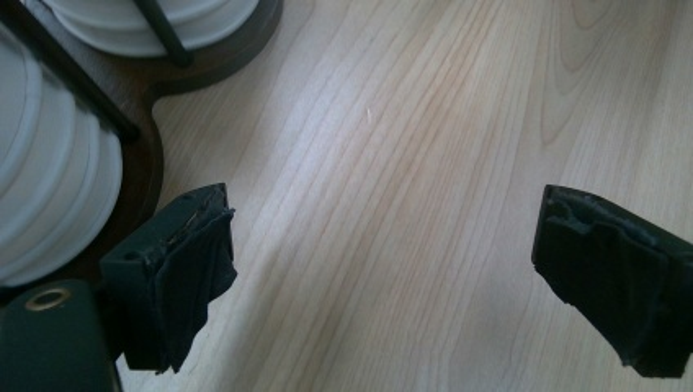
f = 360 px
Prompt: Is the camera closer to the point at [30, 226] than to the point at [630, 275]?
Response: nope

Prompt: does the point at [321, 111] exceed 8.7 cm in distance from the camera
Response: yep

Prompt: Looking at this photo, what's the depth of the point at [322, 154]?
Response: approximately 15.0 cm

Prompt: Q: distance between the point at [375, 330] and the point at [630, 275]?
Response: approximately 8.7 cm

